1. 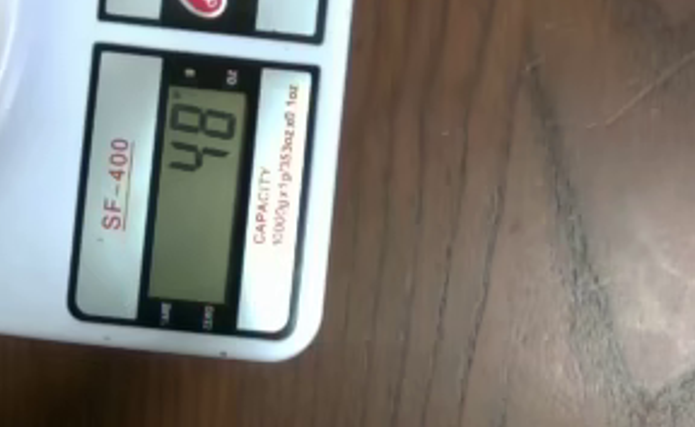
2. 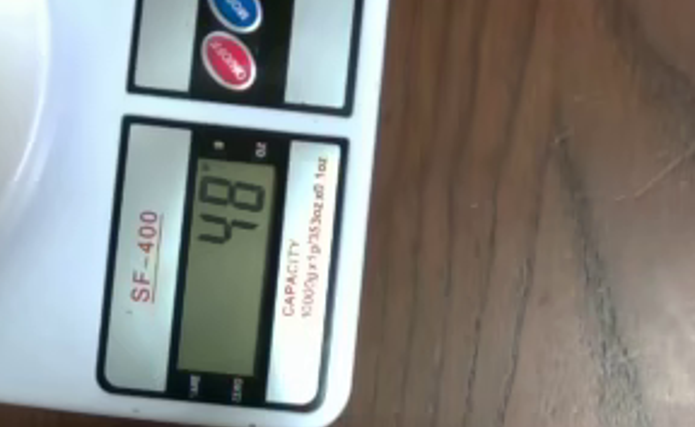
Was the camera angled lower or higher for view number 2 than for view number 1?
Higher.
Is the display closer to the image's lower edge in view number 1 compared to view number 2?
No.
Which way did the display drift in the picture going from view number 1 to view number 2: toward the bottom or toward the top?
Toward the bottom.
